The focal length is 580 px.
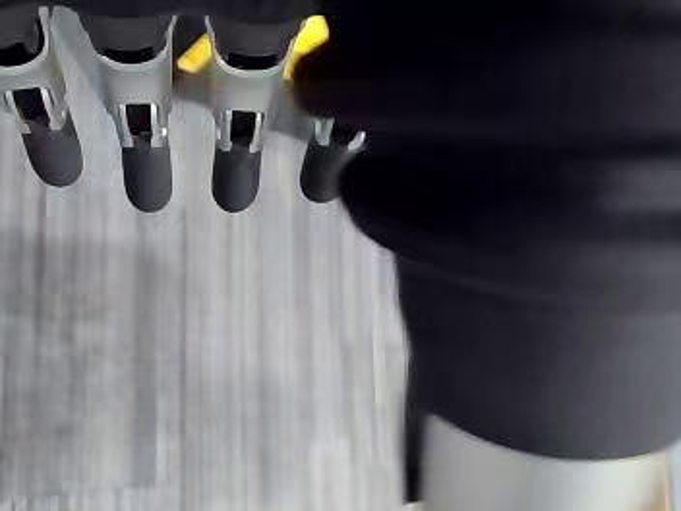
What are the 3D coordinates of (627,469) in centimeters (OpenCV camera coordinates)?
(6.0, 4.5, 13.1)

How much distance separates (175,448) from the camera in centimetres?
66.5

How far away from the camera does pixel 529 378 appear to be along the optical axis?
110mm

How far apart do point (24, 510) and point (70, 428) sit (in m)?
0.090

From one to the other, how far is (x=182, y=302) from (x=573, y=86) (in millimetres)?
693

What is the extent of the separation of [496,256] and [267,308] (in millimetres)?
740

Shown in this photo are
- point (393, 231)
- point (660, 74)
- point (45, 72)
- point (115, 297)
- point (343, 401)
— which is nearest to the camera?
point (660, 74)

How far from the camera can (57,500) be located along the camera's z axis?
569mm

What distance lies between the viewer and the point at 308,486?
787 mm

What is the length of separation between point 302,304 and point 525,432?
2.347ft

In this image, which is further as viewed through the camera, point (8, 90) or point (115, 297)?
point (115, 297)

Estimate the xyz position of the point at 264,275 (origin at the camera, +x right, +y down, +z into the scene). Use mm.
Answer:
(-108, 28, 793)

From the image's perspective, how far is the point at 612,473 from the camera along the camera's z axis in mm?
131

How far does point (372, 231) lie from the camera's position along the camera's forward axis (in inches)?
3.01

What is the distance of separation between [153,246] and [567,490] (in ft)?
2.046

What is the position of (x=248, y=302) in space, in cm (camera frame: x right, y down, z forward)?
(-12.7, 6.4, 77.1)

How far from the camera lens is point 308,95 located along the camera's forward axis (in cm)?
6.3

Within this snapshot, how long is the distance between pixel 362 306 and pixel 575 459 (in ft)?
2.579

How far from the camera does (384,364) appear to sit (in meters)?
0.923

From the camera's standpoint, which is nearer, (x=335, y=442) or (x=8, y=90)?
(x=8, y=90)

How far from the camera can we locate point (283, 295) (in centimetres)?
81.1

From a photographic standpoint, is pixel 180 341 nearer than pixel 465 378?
No

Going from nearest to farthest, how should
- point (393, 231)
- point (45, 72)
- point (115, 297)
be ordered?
point (393, 231) → point (45, 72) → point (115, 297)
